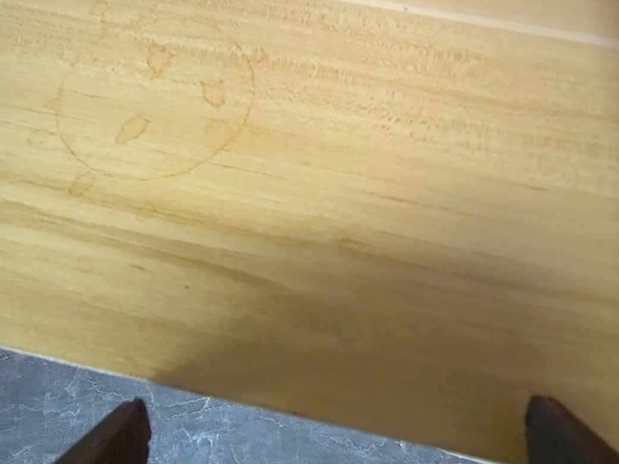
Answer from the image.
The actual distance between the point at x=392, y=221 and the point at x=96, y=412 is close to 41.1 cm.
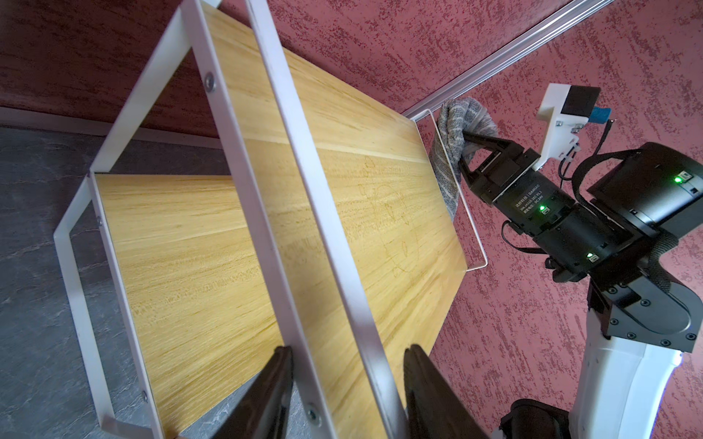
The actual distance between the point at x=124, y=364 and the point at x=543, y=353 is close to 83.6 cm.
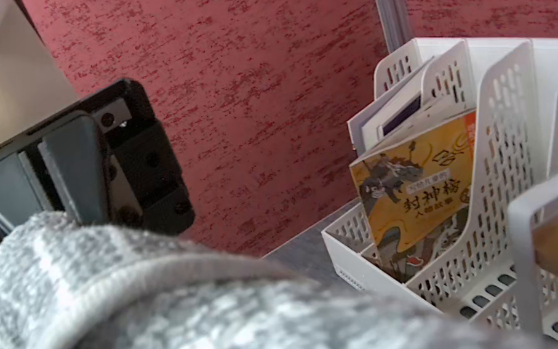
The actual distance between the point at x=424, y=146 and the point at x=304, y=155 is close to 33.6 cm.
